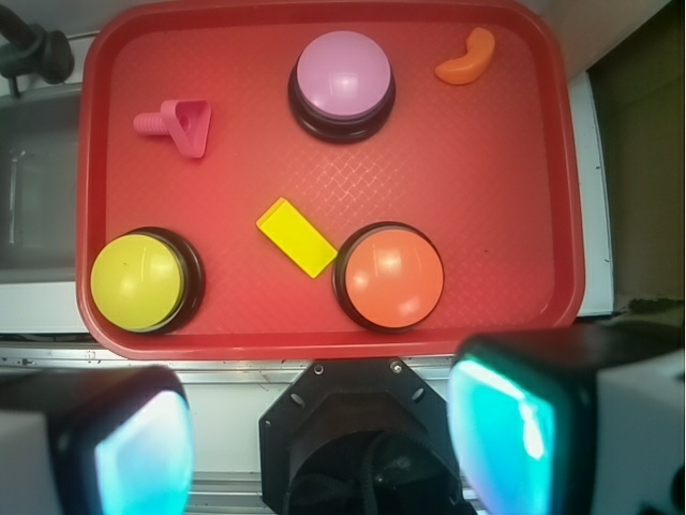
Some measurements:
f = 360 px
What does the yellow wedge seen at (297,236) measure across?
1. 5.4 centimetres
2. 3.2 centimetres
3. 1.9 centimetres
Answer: 2
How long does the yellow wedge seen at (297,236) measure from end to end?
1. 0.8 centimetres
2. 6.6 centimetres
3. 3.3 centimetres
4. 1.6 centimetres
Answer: 2
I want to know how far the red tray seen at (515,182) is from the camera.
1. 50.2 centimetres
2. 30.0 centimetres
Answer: 2
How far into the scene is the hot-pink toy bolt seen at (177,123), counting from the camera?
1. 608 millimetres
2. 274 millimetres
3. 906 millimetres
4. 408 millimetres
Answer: 2
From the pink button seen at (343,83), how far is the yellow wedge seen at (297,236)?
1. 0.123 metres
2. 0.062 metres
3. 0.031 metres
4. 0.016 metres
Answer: 1
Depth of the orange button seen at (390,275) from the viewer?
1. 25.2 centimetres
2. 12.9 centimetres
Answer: 1
